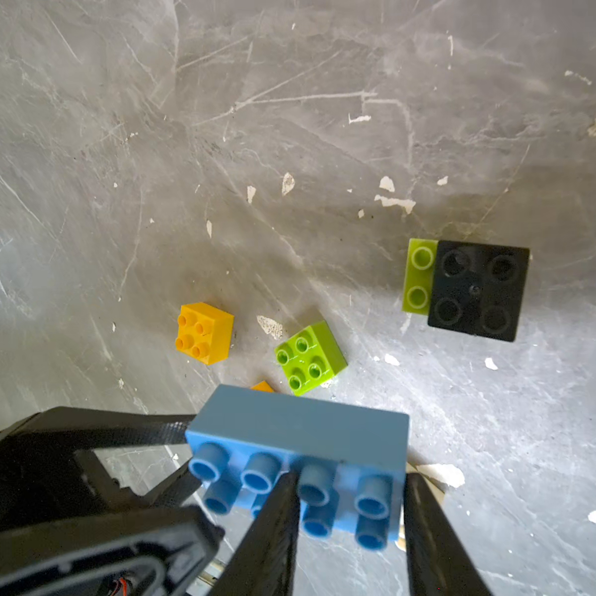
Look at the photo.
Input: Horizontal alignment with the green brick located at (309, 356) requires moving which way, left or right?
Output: Left
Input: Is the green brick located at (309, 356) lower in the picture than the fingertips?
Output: No
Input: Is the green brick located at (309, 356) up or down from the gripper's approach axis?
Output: Down
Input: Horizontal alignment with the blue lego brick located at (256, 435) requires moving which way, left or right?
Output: Left
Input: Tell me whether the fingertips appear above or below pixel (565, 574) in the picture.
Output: Above
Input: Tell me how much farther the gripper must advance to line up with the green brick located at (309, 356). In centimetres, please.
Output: 10.1 cm
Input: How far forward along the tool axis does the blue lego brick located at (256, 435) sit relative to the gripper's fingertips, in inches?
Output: 0.3 in
